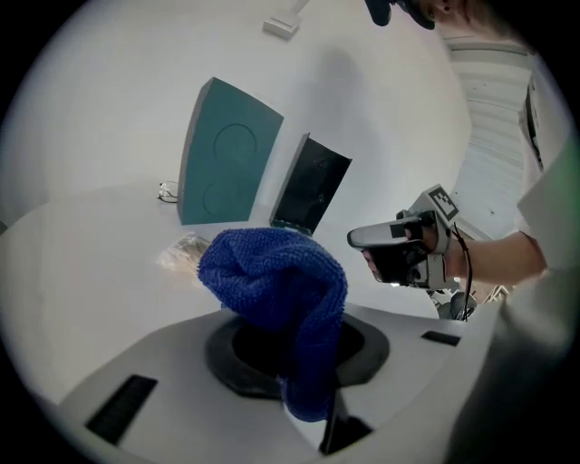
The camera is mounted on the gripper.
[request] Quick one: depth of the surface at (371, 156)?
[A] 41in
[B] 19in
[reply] [B]
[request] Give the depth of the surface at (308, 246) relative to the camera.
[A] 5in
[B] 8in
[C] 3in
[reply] [C]
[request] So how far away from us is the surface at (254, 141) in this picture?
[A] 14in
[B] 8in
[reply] [B]
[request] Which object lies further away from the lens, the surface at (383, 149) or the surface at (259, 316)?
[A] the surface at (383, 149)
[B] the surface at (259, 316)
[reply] [A]
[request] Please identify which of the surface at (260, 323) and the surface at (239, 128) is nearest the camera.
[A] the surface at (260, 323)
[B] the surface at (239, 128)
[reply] [A]
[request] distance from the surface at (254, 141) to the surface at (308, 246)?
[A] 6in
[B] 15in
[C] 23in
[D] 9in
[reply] [D]
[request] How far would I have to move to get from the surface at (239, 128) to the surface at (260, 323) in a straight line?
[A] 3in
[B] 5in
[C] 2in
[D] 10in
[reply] [D]
